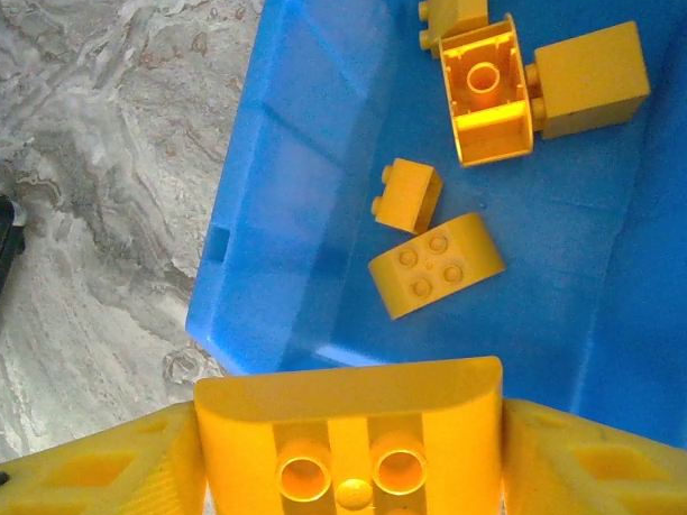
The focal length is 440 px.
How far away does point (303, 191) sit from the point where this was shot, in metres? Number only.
0.190
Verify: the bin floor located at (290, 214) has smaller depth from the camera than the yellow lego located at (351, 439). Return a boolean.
False
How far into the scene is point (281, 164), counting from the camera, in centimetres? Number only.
17.1
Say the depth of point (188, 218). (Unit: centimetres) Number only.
28.8
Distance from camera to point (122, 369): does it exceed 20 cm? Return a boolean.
True
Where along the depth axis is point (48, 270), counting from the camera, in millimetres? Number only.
328
